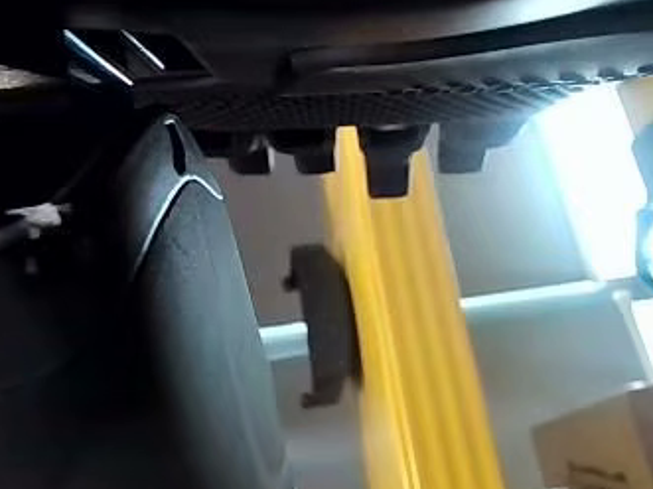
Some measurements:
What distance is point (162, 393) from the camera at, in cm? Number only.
6.3
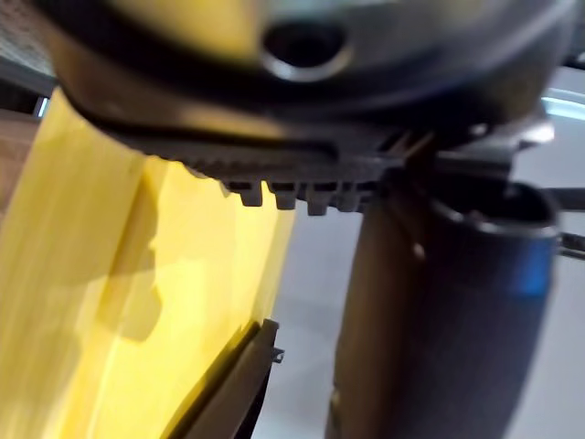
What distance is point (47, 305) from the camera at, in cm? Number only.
9.0
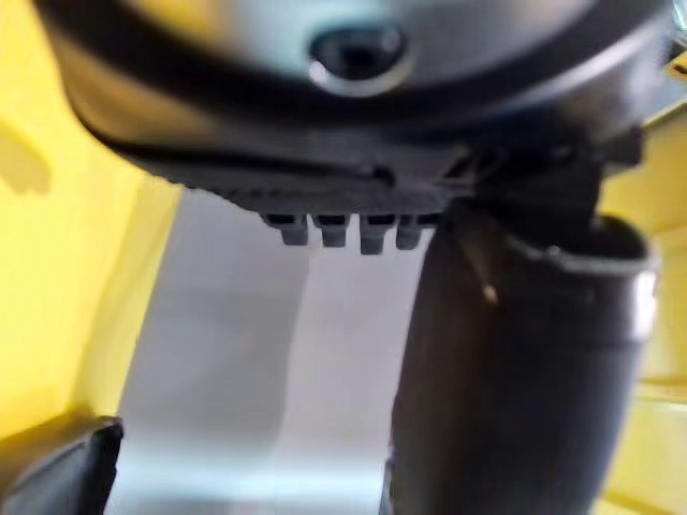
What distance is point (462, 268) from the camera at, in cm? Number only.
4.9
